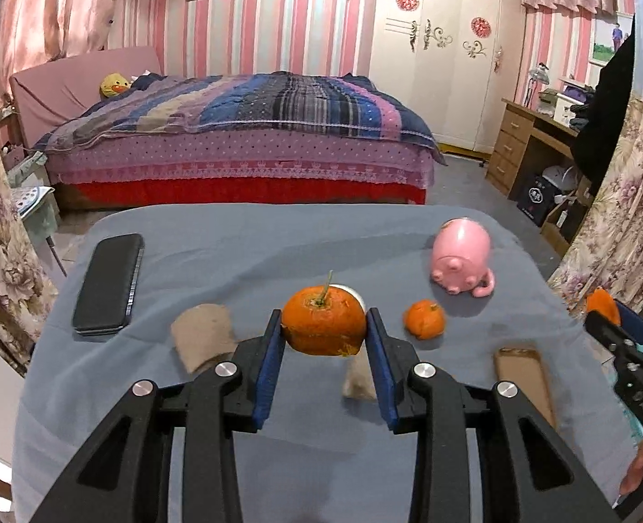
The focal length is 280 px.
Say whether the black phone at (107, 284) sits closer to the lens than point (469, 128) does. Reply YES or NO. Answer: YES
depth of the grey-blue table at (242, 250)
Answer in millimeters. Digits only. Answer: 338
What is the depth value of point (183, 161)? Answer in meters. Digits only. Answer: 1.061
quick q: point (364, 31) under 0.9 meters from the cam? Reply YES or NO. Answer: NO
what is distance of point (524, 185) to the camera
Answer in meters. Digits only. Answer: 1.666
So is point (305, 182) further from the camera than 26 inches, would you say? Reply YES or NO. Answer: YES
